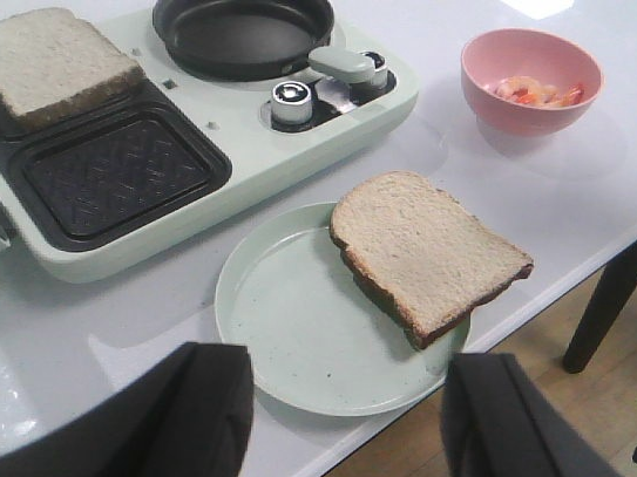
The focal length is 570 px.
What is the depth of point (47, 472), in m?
0.07
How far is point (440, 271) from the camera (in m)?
0.42
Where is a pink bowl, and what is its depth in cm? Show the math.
Location: (497, 55)
Edge pixels: (462, 82), (602, 82)
Span in the image = 602 − 462 = 140 px
True span ≈ 13.5 cm
Depth = focal length × true span / span in the image = 570 × 13.5 / 140 = 55.0 cm
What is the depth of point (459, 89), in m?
0.62
